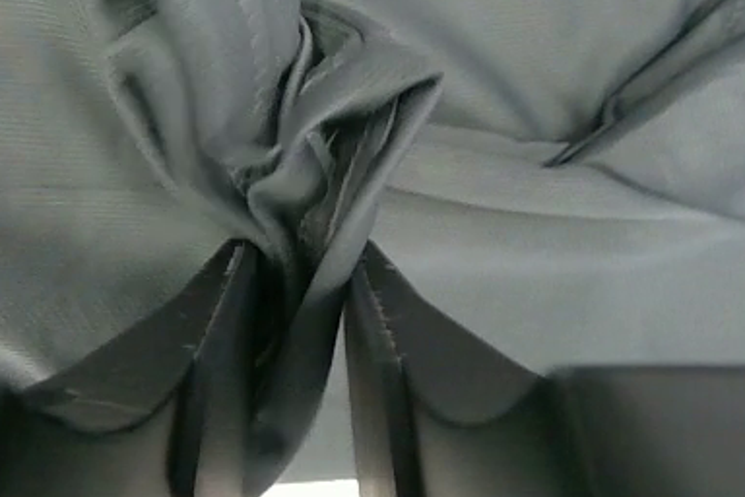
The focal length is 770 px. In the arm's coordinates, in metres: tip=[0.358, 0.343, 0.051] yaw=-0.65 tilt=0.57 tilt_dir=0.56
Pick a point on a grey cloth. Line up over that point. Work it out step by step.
Grey cloth: at (8, 53)
Going straight down, the gripper lands at: (297, 253)
Error right in the image ≈ -0.051 m
Error up in the image ≈ 0.038 m
Image right, in the arm's axes = (cos(yaw), sin(yaw)) = (cos(-0.65), sin(-0.65)) = (0.796, -0.605)
Image up, in the arm's axes = (-sin(yaw), cos(yaw)) = (0.605, 0.796)
Move = error right * image right + error up * image up = -0.051 * (0.796, -0.605) + 0.038 * (0.605, 0.796) = (-0.018, 0.061) m
New position = tip + move = (0.358, 0.343) + (-0.018, 0.061) = (0.340, 0.404) m
Length of the move = sqrt((-0.018)^2 + 0.061^2) = 0.064 m
Lined up before moving (within 0.02 m)? 0.064 >= 0.02, so no
